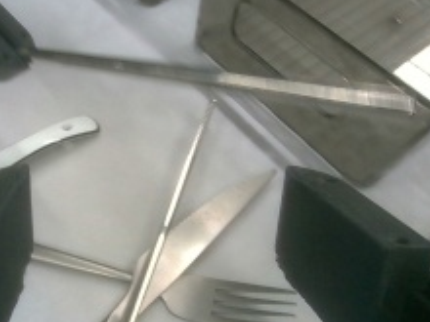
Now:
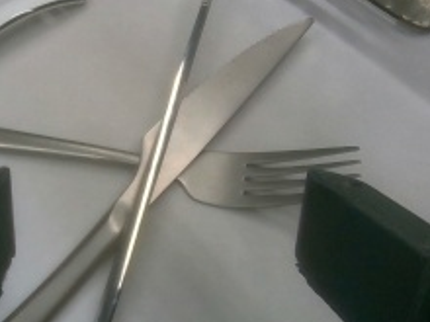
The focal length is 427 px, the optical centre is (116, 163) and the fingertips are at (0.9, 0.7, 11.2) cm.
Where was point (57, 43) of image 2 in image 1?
[74, 169]
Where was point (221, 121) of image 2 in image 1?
[199, 250]
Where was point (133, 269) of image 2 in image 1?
out of view
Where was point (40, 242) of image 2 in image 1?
out of view
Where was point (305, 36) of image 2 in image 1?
[270, 183]
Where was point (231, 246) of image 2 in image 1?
out of view
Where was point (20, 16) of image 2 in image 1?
[48, 147]
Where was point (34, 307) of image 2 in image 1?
out of view
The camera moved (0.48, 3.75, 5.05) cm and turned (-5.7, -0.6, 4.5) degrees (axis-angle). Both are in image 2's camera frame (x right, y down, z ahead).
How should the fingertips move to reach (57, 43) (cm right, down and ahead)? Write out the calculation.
Match in image 1: (74, 169)
Lens distortion: small
Corrected for the turn = (74, 169) rotated by (5.7, 0.6, -4.5) degrees = (77, 130)
Disparity in y = 130 - 43 = 87 px
Pixels from centre = 130 - 163 = -33 px
Depth = (focal length × move down - pixels from centre × move ahead) / disparity = (427 × 3.75 - (-33) × 5.05) / 87 = (1601.25 - (-166.65)) / 87 = 1767.9 / 87 = 20.3 cm
Right of the camera = (x - centre x) × depth / focal length = (57 - 116) × 20.3 / 427 = -2.8 cm
Down from the camera = (y - centre y) × depth / focal length = (43 - 163) × 20.3 / 427 = -5.7 cm
Offset = (right, down, depth) - fingertips = (-2.8, -5.7, 20.3) - (0.9, 0.7, 11.2) = (-3.7, -6.4, 9.1) cm
Between the fingers? no
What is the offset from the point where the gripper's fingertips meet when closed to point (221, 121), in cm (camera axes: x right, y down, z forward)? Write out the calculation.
Match in image 1: (199, 250)
Lens distortion: small
Corrected for the turn = (199, 250) rotated by (5.7, 0.6, -4.5) degrees = (207, 200)
Disparity in y = 200 - 121 = 79 px
Pixels from centre = 200 - 163 = 37 px
Depth = (focal length × move down - pixels from centre × move ahead) / disparity = (427 × 3.75 - 37 × 5.05) / 79 = (1601.25 - 186.85) / 79 = 1414.4 / 79 = 17.9 cm
Right of the camera = (x - centre x) × depth / focal length = (221 - 116) × 17.9 / 427 = 4.4 cm
Down from the camera = (y - centre y) × depth / focal length = (121 - 163) × 17.9 / 427 = -1.8 cm
Offset = (right, down, depth) - fingertips = (4.4, -1.8, 17.9) - (0.9, 0.7, 11.2) = (3.5, -2.5, 6.7) cm
Between the fingers? no
